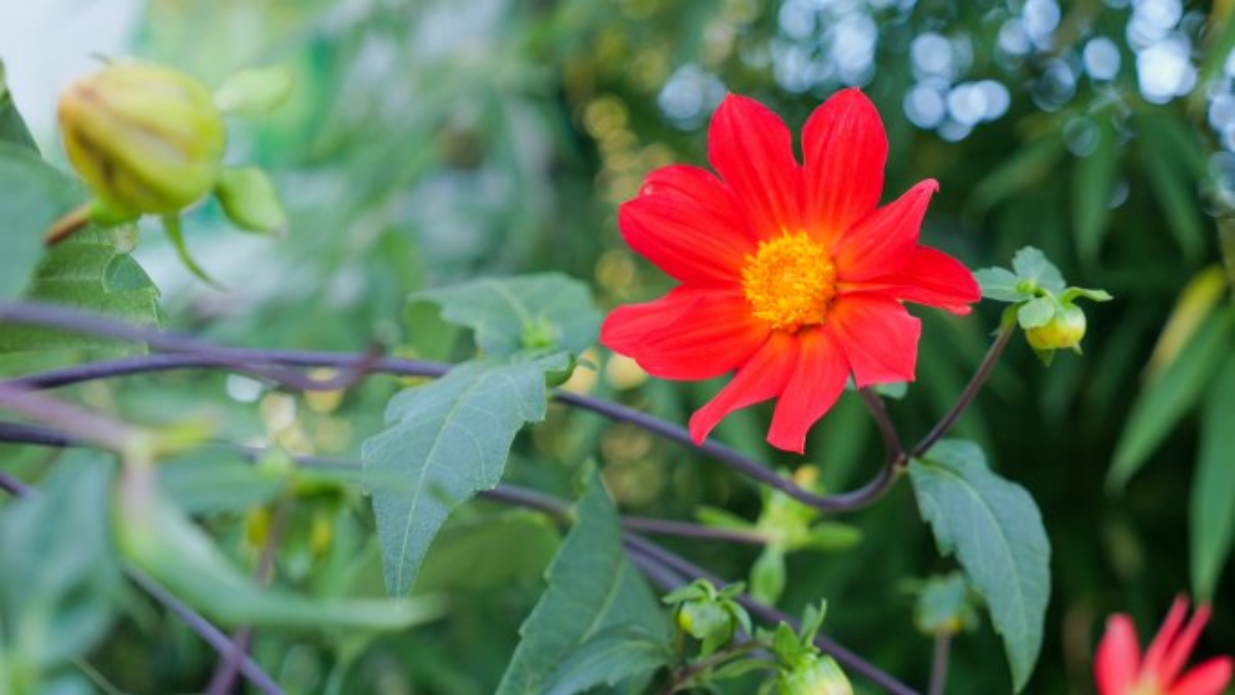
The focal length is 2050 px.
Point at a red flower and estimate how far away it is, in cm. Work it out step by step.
Pixel: (782, 266)
Endpoints: (656, 374), (887, 150)
Apparent size = √((887 − 656)² + (374 − 150)²) = 322 px
True size ≈ 6.4 cm
Depth = focal length × true size / apparent size = 2050 × 6.4 / 322 = 40.7 cm
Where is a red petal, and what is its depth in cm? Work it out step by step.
Pixel: (687, 333)
Endpoints: (602, 334), (768, 333)
Apparent size = √((768 − 602)² + (334 − 333)²) = 166 px
True size ≈ 3.3 cm
Depth = focal length × true size / apparent size = 2050 × 3.3 / 166 = 40.8 cm
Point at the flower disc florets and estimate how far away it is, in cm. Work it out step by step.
Pixel: (789, 282)
Endpoints: (784, 235), (797, 331)
Apparent size = √((797 − 784)² + (331 − 235)²) = 97 px
True size ≈ 1.9 cm
Depth = focal length × true size / apparent size = 2050 × 1.9 / 97 = 40.2 cm
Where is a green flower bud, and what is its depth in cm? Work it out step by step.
Pixel: (143, 138)
Endpoints: (62, 94), (215, 177)
Apparent size = √((215 − 62)² + (177 − 94)²) = 174 px
True size ≈ 2.7 cm
Depth = focal length × true size / apparent size = 2050 × 2.7 / 174 = 31.8 cm
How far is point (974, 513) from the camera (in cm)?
39.8
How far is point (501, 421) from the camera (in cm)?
38.2
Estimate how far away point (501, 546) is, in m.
0.486
